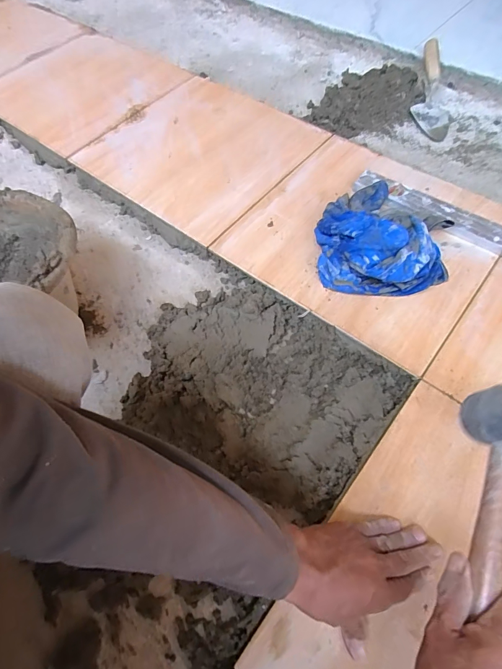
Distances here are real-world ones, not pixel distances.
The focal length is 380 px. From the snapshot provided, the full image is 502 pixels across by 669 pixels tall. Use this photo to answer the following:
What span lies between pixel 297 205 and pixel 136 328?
36.3cm

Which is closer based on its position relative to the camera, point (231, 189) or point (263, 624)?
point (263, 624)

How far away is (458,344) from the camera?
546 mm

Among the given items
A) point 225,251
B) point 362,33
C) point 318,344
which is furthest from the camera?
point 362,33

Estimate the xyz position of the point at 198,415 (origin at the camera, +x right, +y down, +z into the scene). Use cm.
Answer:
(-7.3, 11.3, 52.5)

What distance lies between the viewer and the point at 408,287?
0.581 m

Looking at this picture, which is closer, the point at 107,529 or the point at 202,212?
the point at 107,529

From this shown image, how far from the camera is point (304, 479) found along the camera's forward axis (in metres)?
0.484

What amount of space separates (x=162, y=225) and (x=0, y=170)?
1.446ft

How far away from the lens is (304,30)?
40.92 inches

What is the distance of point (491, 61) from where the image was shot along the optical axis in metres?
0.882

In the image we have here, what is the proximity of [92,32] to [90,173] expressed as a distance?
625mm

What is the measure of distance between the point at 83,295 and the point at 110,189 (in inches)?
9.61

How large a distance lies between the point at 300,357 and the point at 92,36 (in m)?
1.112

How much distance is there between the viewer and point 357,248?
55.0cm

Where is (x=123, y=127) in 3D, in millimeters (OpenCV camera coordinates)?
(-278, -452, 824)

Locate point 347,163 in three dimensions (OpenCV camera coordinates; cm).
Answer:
(19.0, -33.7, 74.6)

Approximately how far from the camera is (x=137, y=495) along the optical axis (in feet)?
0.763

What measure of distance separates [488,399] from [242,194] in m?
0.545

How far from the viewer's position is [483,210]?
26.53 inches

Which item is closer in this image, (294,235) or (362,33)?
(294,235)

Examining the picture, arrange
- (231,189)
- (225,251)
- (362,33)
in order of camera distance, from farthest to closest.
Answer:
(362,33) > (231,189) > (225,251)

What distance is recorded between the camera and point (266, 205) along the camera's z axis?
0.701 meters
